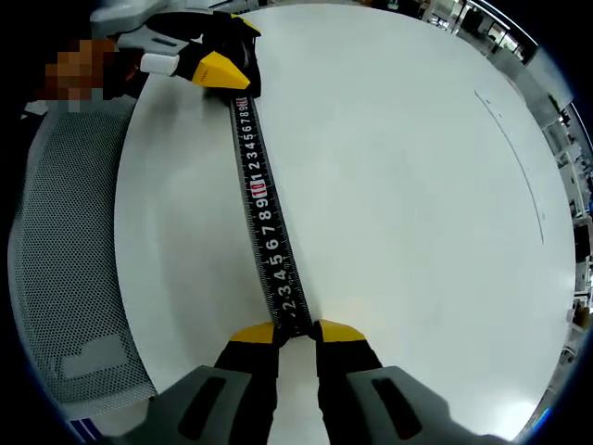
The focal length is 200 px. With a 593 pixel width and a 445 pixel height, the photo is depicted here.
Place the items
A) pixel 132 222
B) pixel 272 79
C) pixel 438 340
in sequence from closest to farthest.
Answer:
pixel 438 340 → pixel 132 222 → pixel 272 79

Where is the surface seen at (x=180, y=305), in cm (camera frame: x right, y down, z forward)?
(-9.6, 6.1, 12.9)

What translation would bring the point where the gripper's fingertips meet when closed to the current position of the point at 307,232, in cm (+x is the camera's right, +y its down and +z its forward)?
(0.2, -6.0, 1.1)

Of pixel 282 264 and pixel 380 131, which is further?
pixel 380 131

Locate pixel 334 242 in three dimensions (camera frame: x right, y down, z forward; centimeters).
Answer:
(2.4, 0.9, 13.5)

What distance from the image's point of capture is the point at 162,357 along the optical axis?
119 mm

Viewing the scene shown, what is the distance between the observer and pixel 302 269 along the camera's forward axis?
13.2cm

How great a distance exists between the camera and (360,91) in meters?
0.162

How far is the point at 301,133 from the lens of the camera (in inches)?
5.97

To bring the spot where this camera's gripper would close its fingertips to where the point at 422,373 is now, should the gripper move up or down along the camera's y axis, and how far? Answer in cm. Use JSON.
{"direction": "down", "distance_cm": 6.4}

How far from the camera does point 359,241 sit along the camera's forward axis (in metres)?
0.134

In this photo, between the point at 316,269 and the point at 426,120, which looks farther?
the point at 426,120

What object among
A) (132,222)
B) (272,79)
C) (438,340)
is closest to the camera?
(438,340)

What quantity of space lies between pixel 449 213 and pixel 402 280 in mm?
77

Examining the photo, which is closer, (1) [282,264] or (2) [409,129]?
(1) [282,264]

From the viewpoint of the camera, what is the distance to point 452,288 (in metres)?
0.123

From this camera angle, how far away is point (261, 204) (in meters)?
0.125

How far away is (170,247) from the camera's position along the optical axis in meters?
0.138

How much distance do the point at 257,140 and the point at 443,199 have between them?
165mm

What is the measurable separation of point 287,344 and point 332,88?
0.770ft

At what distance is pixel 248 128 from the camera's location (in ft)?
0.453

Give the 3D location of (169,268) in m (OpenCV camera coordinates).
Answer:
(-0.108, 0.032, 0.135)

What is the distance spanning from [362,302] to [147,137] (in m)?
0.282

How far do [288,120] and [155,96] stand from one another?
0.232 meters

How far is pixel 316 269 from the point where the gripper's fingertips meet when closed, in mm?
36

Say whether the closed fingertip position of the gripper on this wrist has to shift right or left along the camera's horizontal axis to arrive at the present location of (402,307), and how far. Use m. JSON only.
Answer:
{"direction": "right", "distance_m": 0.073}

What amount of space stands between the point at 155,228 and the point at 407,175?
224 millimetres
